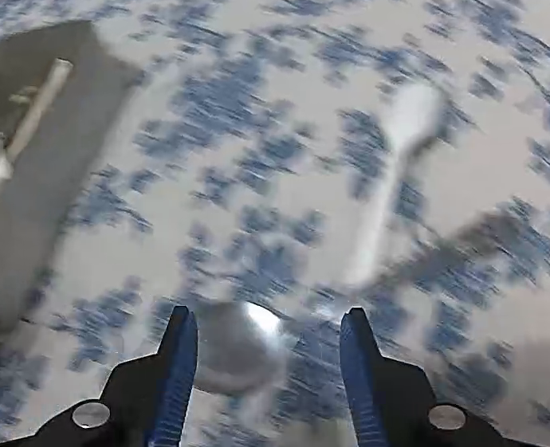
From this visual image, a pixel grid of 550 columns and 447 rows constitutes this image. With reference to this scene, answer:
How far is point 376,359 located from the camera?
99 mm

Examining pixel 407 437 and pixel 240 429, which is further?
pixel 240 429

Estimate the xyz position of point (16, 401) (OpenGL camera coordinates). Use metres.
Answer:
(-0.133, -0.094, -0.217)

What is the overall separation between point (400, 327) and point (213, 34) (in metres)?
0.251

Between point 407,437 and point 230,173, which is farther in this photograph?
point 230,173

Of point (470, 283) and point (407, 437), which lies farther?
point (470, 283)

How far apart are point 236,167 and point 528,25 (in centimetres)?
22.0

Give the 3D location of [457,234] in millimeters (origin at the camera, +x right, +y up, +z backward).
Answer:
(85, -6, -217)

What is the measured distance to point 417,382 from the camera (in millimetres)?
91

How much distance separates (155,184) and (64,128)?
0.214 feet

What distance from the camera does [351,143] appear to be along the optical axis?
10.19 inches

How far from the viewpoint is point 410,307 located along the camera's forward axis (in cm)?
20.4

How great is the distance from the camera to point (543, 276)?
196 millimetres

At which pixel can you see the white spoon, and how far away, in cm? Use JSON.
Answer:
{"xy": [399, 159], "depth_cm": 23.3}

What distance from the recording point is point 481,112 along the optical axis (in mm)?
251

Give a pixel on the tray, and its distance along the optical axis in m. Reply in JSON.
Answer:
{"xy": [79, 64], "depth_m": 0.274}

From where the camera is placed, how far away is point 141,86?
32.7 centimetres

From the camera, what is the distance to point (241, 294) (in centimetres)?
22.5
